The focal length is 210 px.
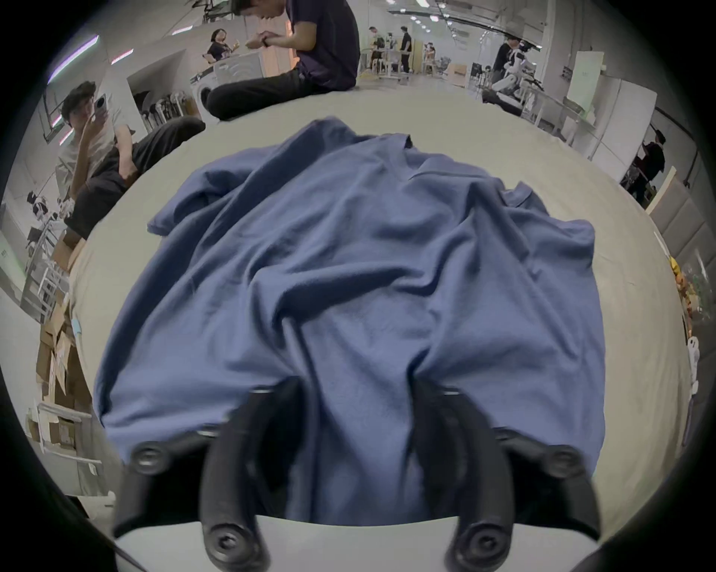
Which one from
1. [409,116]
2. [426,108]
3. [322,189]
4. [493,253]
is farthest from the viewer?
[426,108]

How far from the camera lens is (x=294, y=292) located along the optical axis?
158 mm

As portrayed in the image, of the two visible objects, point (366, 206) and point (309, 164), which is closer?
point (366, 206)

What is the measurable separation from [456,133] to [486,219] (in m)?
0.233

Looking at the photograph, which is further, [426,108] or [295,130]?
[426,108]

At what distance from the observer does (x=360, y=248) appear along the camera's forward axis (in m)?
0.186

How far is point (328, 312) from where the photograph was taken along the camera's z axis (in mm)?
167

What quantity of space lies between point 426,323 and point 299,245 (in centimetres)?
13.0

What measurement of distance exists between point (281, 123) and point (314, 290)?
397 millimetres

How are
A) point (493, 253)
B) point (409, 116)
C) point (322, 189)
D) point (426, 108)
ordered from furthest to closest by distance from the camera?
point (426, 108), point (409, 116), point (322, 189), point (493, 253)

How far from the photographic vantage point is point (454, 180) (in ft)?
0.633

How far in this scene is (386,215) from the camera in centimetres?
19.5

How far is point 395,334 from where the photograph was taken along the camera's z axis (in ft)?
0.492

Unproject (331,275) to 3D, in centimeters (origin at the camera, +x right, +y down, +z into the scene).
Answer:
(-2.1, -0.9, 16.2)

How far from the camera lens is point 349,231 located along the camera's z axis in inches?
7.49

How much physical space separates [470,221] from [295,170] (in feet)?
0.688

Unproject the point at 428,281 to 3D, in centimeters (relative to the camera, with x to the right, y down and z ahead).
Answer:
(5.6, -0.5, 16.4)

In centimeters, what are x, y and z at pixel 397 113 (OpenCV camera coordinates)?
(8.1, -35.9, 33.9)

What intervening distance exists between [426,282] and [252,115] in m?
0.646

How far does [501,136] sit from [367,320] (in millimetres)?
497

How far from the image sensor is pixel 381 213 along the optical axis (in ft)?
0.644

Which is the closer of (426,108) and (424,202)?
(424,202)

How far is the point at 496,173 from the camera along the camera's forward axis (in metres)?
0.223
